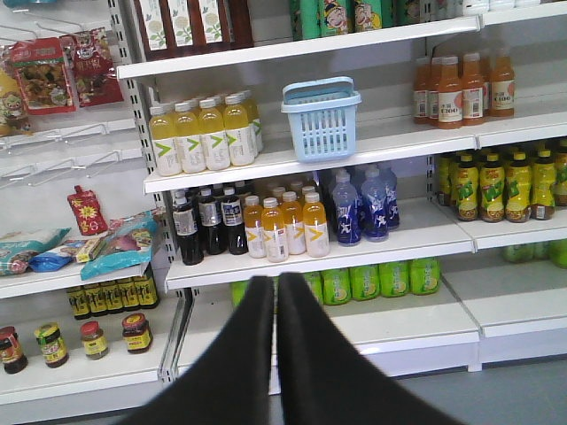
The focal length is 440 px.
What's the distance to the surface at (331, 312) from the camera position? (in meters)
around 1.33 m
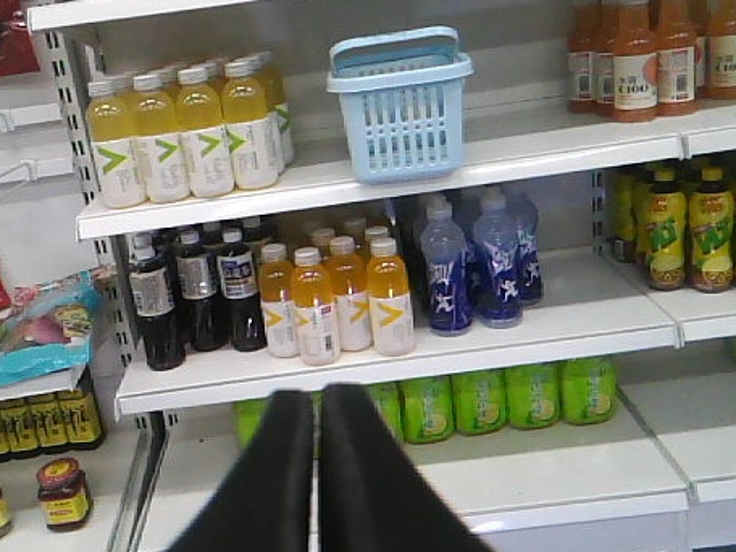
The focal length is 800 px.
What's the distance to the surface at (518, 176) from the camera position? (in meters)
around 1.07 m
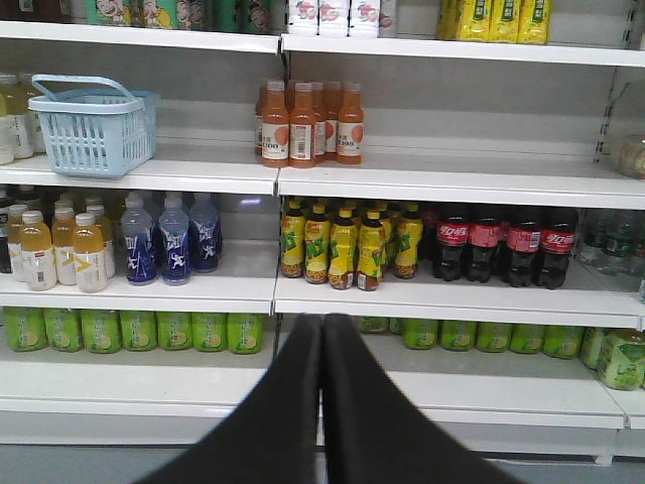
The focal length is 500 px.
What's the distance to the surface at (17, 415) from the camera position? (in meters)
around 1.22 m
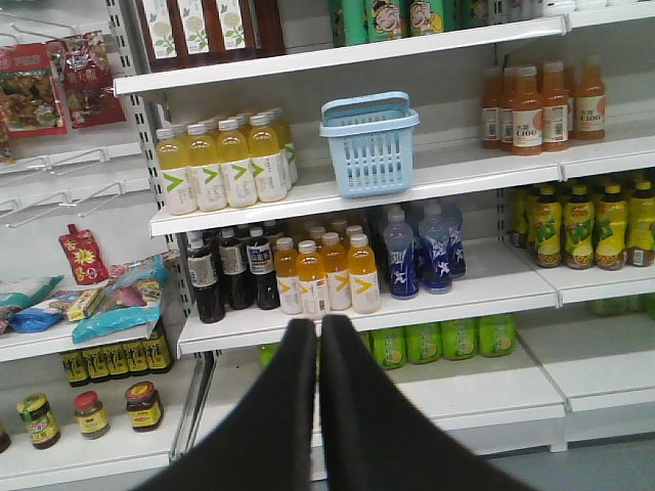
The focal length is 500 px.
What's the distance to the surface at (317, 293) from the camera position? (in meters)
around 1.15 m
